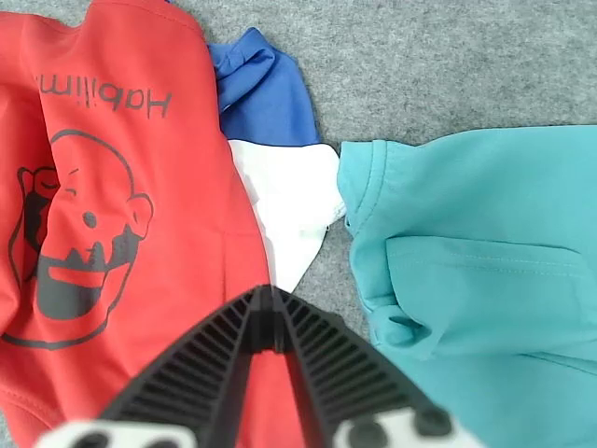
From the surface at (309, 272) to the surface at (139, 368) it is 4.4 in.
From the surface at (486, 21) to the surface at (551, 375) it is 9.0 in.
From the surface at (461, 190) to the surface at (517, 91) it is 3.4 in.
The depth of the surface at (517, 91) is 10.8 in.
From the viewpoint of this photo, the surface at (309, 272) is 10.4 in away.
